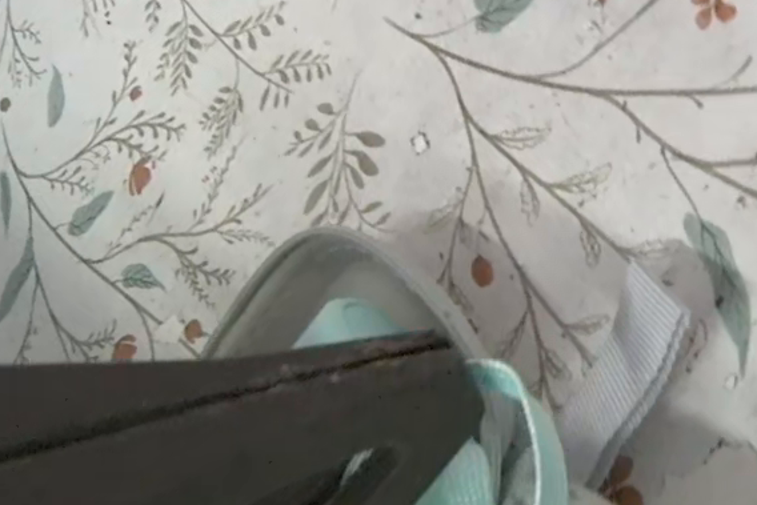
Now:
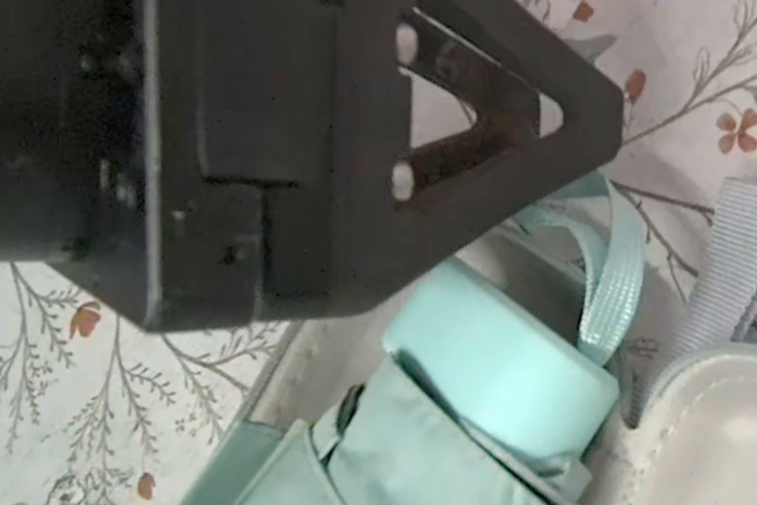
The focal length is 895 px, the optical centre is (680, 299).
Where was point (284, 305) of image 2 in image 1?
moved
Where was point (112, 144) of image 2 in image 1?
moved
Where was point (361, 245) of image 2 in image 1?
moved
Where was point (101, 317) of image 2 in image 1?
hidden
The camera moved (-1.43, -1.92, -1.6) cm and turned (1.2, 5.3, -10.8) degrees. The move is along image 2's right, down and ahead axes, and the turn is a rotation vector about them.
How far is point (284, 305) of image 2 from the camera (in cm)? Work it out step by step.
Match in image 1: it moved, so can't triangulate
Estimated depth ≈ 13.3 cm
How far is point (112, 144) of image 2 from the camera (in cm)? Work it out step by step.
Match in image 1: it moved, so can't triangulate
Estimated depth ≈ 12.4 cm
